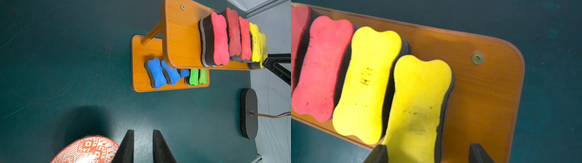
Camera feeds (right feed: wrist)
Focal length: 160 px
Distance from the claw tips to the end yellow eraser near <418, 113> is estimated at 1 inch.
